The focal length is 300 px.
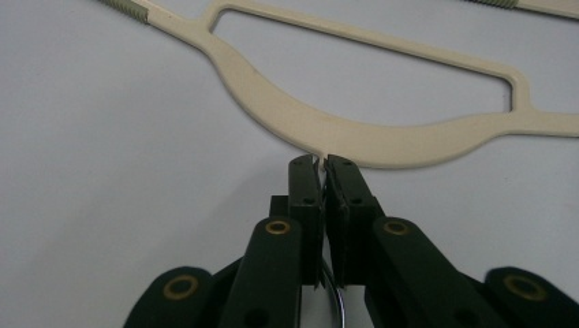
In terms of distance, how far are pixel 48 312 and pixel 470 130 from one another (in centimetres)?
16.8

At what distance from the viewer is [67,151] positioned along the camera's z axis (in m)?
0.115

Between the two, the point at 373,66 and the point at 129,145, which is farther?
the point at 373,66

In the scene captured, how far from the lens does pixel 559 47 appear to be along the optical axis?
0.150 m

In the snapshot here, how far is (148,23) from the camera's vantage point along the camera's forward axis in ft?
0.468

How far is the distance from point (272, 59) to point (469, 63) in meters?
0.094

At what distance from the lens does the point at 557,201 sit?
116 millimetres

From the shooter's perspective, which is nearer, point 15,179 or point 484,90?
point 15,179

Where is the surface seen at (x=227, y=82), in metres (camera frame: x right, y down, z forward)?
(-0.027, -0.036, 0.130)

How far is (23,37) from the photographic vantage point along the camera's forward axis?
0.136 metres

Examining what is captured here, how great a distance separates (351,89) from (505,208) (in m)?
0.078

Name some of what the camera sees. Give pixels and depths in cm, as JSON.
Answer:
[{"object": "small stub", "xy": [318, 159], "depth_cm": 10.2}]

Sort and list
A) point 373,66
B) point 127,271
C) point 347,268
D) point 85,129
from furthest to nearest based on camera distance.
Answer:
point 373,66 → point 85,129 → point 127,271 → point 347,268

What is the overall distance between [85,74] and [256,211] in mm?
99

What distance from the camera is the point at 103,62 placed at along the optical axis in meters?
0.133

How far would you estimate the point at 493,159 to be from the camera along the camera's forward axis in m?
0.122

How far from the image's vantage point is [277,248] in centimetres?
6.2

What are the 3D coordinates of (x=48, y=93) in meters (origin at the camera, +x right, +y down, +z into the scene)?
(-0.103, -0.030, 0.125)
